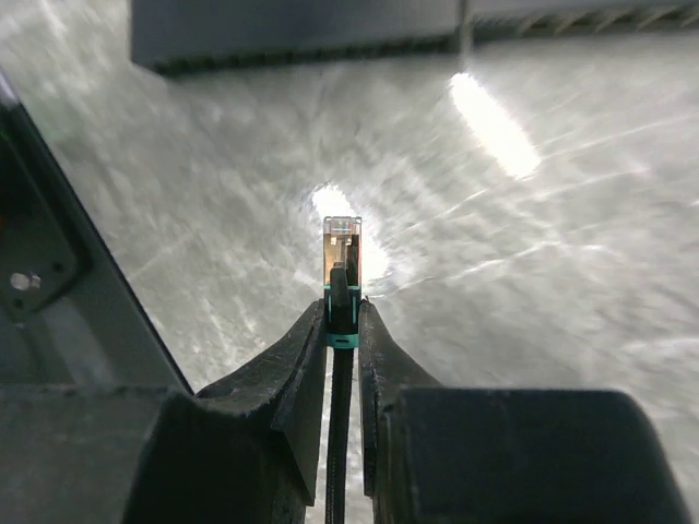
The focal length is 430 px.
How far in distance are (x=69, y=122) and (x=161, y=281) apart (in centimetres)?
11.4

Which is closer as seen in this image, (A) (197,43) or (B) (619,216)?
(B) (619,216)

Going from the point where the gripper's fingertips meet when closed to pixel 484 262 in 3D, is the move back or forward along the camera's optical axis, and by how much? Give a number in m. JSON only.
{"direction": "forward", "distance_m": 0.041}

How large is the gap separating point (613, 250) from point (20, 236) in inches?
12.61

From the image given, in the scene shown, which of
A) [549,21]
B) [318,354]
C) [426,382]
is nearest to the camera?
[426,382]

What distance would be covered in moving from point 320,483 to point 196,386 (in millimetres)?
85

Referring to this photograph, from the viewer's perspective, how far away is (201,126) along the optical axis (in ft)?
0.750

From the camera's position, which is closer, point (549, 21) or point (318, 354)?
point (318, 354)

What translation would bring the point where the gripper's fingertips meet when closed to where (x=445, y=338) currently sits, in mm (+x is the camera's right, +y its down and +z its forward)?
(45, 18, 48)

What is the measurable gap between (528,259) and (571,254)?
0.057 feet

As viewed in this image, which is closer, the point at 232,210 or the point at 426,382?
the point at 426,382

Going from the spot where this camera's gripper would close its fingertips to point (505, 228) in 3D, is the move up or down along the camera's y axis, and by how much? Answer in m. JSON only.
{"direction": "up", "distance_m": 0.032}

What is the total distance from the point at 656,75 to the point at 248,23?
17.2cm

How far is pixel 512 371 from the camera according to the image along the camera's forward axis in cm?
18.9

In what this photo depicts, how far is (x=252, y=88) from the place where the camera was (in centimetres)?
21.9

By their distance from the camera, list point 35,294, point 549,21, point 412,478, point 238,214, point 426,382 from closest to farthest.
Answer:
point 412,478, point 426,382, point 549,21, point 238,214, point 35,294

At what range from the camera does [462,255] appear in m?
0.193

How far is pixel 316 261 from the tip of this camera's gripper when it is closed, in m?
0.068

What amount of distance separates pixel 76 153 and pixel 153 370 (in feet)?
0.451

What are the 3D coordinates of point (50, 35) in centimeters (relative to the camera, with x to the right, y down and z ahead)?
(-18.4, -13.5, 25.5)

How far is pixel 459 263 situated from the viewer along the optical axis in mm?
194

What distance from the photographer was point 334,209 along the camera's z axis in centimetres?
20.9

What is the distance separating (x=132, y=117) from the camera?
0.241 metres

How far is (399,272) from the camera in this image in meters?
0.202

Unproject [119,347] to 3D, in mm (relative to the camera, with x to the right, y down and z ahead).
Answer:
(-140, 52, 250)

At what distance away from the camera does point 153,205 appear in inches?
9.46

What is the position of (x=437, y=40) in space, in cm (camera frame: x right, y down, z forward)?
(3.4, -9.2, 18.0)
